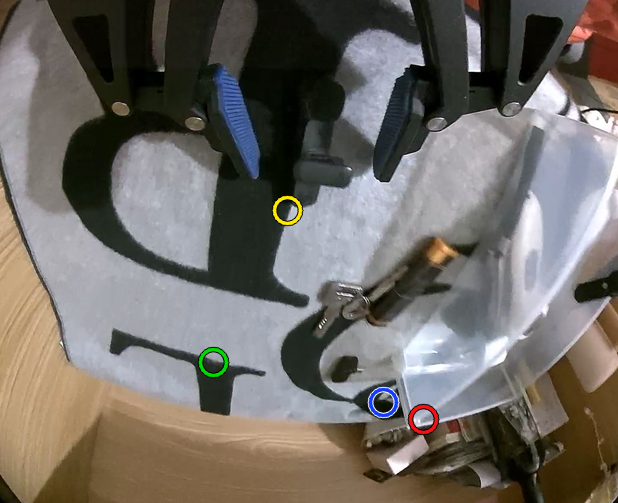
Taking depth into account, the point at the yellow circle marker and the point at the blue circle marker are 30.5 centimetres apart.
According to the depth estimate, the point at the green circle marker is 23.0 centimetres from the camera.
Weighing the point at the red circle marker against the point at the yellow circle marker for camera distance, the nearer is the point at the yellow circle marker.
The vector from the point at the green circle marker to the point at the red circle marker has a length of 20.2 centimetres.
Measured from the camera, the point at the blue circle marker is 30.8 centimetres away.
